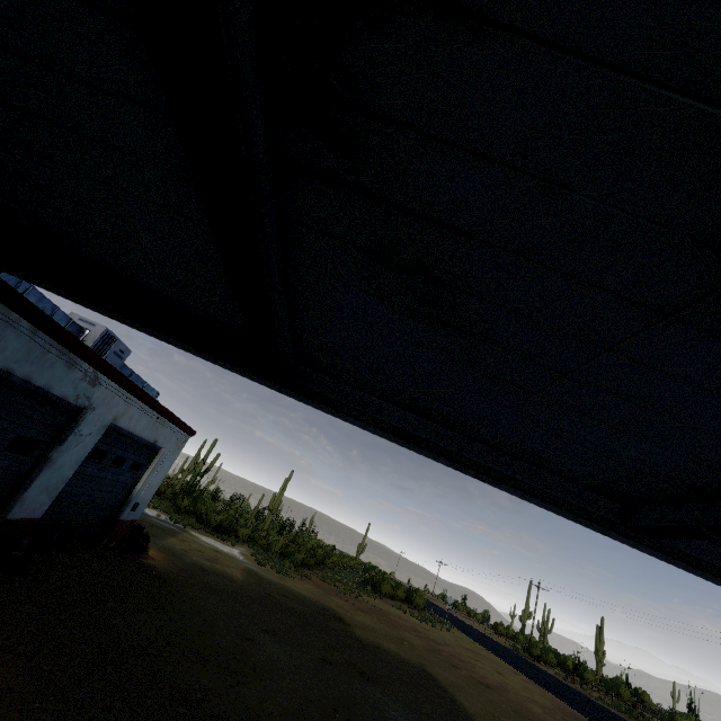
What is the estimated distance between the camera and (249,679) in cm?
731

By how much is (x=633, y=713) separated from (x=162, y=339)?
144ft

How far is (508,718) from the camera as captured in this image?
1317 cm

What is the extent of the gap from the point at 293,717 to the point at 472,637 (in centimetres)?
3721

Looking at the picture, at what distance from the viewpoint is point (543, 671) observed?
3291cm

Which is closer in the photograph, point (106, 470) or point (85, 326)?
point (85, 326)

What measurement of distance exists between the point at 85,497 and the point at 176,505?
26.5 metres

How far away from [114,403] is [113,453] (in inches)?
78.2

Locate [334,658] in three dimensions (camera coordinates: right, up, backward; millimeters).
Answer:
(-818, -9208, -11141)

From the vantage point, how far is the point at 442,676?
49.2 feet

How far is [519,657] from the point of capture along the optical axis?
121 ft

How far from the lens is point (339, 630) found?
15242mm

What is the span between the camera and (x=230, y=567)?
18062mm

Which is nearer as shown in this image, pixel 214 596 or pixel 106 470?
pixel 106 470

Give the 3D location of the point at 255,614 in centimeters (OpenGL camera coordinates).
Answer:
(-353, -851, -1207)

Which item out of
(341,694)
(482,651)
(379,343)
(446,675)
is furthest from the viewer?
(482,651)

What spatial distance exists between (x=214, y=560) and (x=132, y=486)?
8886mm

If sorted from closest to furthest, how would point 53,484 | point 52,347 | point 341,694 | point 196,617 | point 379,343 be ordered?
point 379,343
point 52,347
point 53,484
point 341,694
point 196,617

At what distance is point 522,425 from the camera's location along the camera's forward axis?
2848 millimetres

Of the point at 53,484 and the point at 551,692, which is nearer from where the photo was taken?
the point at 53,484

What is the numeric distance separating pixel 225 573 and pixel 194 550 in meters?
3.76

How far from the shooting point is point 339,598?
79.8ft

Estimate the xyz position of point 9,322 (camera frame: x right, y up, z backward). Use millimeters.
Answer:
(-5510, 593, -5660)
